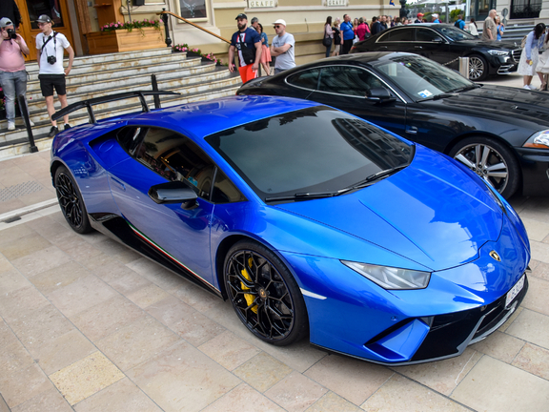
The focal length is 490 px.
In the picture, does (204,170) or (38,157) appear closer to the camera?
(204,170)

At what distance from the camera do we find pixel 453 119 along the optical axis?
4.98 meters

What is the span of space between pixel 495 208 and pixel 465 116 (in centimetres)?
205

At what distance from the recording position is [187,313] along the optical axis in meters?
3.54

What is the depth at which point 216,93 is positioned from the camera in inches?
459

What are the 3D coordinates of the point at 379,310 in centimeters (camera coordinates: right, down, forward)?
(52, 52, 242)

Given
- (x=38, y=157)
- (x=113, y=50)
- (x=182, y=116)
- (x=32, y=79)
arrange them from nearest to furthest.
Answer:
(x=182, y=116) → (x=38, y=157) → (x=32, y=79) → (x=113, y=50)

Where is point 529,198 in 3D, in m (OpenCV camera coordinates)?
(2.64, -0.07, 5.03)

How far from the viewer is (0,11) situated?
9.38m

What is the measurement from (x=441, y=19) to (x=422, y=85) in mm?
34073

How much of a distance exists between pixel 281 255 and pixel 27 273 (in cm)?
279

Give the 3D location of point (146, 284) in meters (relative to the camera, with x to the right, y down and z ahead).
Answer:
(-1.05, 0.64, 4.00)

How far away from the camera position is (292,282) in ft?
8.82

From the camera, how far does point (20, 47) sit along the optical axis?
8.32 metres

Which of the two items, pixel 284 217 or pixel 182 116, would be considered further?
pixel 182 116

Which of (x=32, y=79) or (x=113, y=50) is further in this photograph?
(x=113, y=50)

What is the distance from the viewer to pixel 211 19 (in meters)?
14.8

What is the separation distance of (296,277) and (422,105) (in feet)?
11.1

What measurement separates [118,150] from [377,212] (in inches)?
94.1

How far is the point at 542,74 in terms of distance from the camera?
10.4 m

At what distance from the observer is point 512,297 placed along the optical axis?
8.81 ft

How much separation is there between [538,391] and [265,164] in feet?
6.63

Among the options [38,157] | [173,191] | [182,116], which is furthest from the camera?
[38,157]
